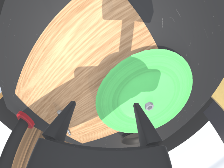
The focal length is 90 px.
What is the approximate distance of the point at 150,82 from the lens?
0.184 metres

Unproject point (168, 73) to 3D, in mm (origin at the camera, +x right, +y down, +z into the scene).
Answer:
(118, -21, 172)

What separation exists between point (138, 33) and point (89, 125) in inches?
10.39

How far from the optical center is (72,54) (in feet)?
0.501

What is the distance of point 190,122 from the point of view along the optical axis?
5.795 ft

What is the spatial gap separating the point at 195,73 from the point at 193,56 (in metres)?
0.052

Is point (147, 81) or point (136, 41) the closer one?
point (136, 41)

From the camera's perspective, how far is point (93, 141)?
0.318m

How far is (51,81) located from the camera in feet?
0.581

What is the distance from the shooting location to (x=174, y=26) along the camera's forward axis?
0.419 ft

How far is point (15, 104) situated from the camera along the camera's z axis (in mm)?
217

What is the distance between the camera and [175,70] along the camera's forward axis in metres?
0.162

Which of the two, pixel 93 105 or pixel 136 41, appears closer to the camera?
pixel 136 41

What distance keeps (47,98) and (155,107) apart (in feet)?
0.917

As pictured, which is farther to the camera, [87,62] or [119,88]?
[119,88]

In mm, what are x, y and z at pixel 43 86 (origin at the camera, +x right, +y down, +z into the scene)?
(-164, 7, 184)

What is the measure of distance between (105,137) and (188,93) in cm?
29.6
